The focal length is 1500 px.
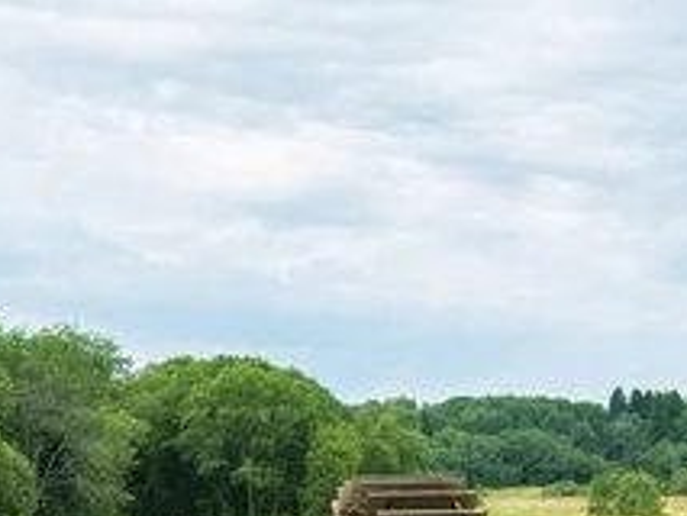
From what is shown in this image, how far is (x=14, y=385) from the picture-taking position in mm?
75412

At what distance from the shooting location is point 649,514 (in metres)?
72.0

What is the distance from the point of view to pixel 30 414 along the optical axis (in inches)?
2938

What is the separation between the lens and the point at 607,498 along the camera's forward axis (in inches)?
2976

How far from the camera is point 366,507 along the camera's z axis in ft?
85.4

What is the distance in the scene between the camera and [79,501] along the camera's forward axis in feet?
243

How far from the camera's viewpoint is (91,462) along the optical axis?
74.5 m
